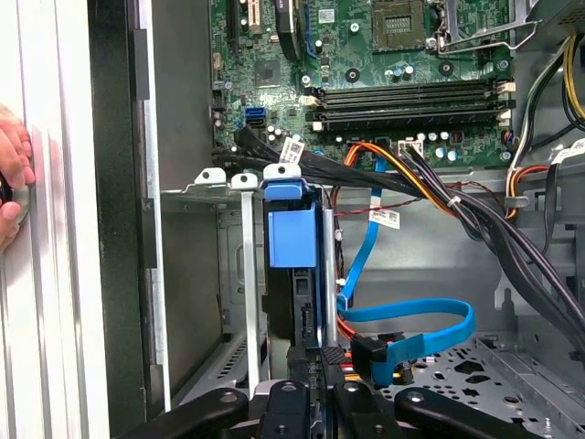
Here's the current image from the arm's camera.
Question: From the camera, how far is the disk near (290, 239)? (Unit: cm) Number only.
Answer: 16.8

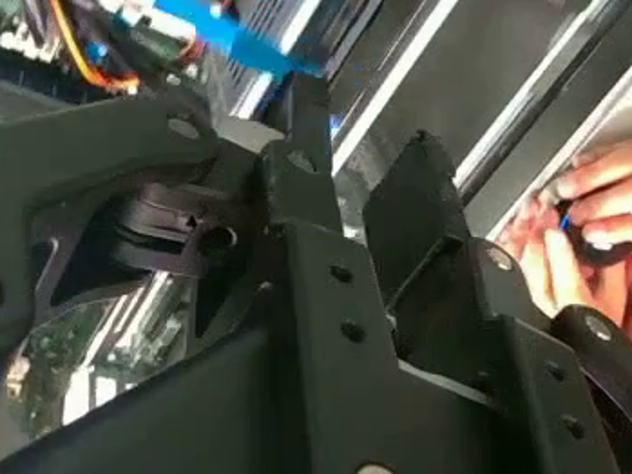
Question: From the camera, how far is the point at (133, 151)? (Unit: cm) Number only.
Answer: 9.8

